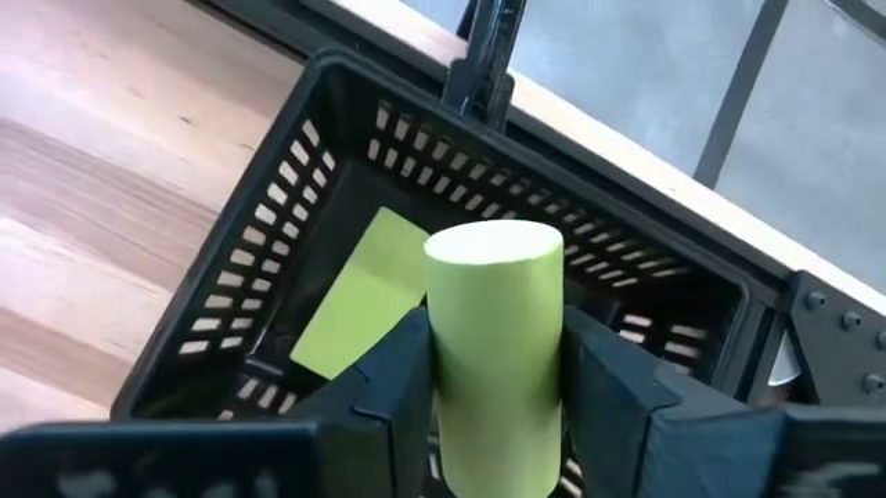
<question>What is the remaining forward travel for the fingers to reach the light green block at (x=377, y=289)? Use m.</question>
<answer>approximately 0.047 metres</answer>
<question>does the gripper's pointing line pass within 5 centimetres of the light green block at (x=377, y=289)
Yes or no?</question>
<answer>yes</answer>
